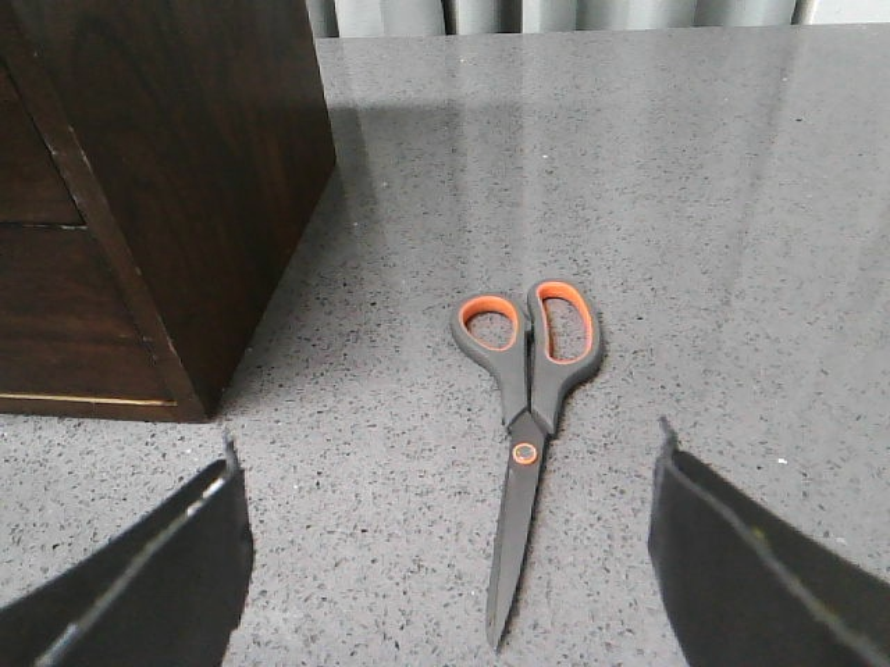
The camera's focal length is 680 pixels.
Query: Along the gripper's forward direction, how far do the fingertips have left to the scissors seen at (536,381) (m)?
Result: 0.191 m
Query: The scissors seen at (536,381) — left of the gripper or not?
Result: No
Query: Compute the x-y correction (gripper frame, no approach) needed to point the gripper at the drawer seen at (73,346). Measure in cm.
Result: 16.2 cm left, then 4.5 cm down
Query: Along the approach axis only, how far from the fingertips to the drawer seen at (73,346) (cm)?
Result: 17.9 cm
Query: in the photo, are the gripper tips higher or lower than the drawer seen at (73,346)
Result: Lower
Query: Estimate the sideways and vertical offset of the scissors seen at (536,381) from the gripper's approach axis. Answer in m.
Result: 0.043 m right, then 0.070 m down
